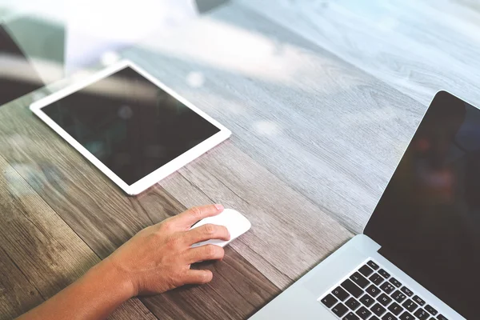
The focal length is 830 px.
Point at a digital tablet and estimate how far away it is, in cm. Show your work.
Pixel: (130, 125)
Edge pixels: (32, 104), (214, 146)
Apparent size = √((214 - 32)² + (146 - 104)²) = 187 px
Real size ≈ 22.5 cm
Distance = focal length × real size / apparent size = 830 × 22.5 / 187 = 99.9 cm
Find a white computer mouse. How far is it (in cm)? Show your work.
Pixel: (227, 222)
Edge pixels: (192, 245), (247, 219)
Apparent size = √((247 - 192)² + (245 - 219)²) = 61 px
Real size ≈ 6.6 cm
Distance = focal length × real size / apparent size = 830 × 6.6 / 61 = 89.8 cm
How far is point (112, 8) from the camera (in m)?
1.295
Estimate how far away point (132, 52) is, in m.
1.116
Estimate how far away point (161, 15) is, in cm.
132.5
